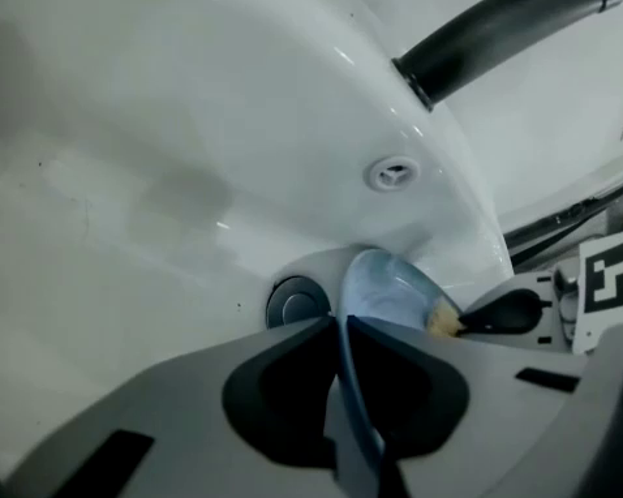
Input: I'd like the distance from the camera to the spot at pixel 308,71.
Output: 5.7 cm.
Input: What's the length of the vector from the spot at pixel 497,297 to the spot at pixel 226,175?
Output: 26.5 cm.
Input: The round metal drain near 295,304 — depth?
Output: 15.7 cm.
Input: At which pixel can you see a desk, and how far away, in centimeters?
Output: I don't see any desk in this image.
